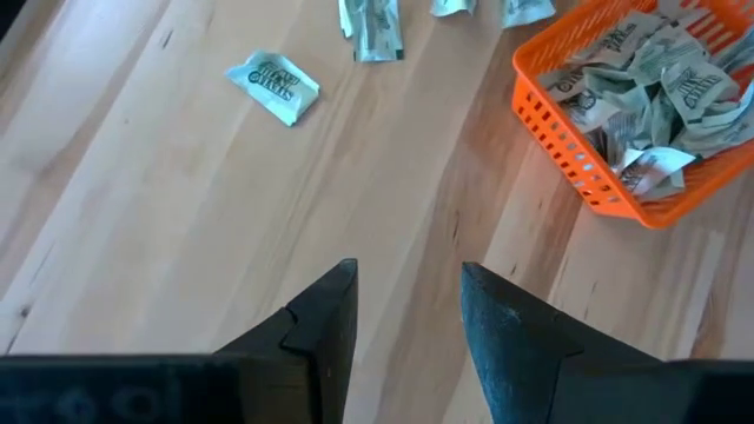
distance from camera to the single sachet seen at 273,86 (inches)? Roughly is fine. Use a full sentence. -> Relative to the camera, the single sachet seen at 273,86 sits at a depth of 10 in.
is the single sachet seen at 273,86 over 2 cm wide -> yes
